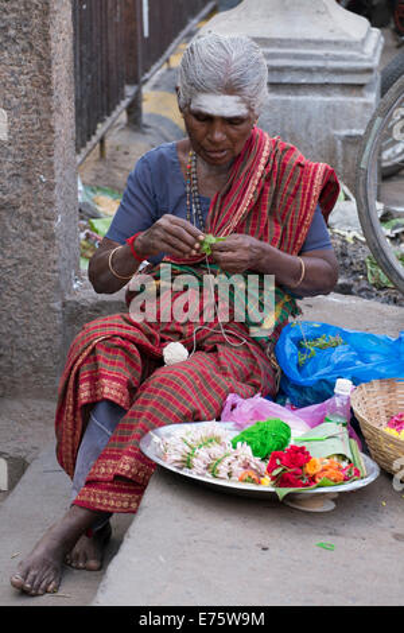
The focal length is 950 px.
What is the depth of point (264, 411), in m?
2.80
